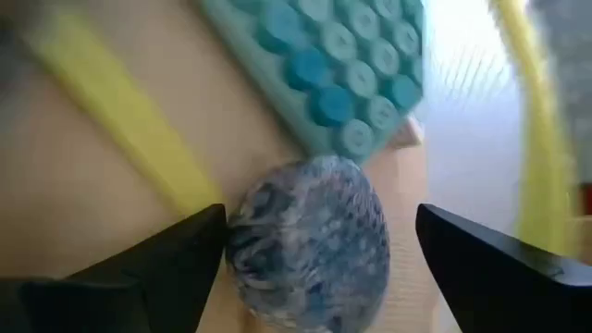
**Question:** Which one is more distant from the lens: pixel (24, 107) or pixel (192, 140)?
**Answer:** pixel (192, 140)

**Question:** Which one is more distant from the lens: pixel (319, 37) or pixel (25, 236)?
**Answer:** pixel (319, 37)

**Question:** Camera-to-pixel (48, 214) range (millimetres)? Number only.
**Answer:** 80

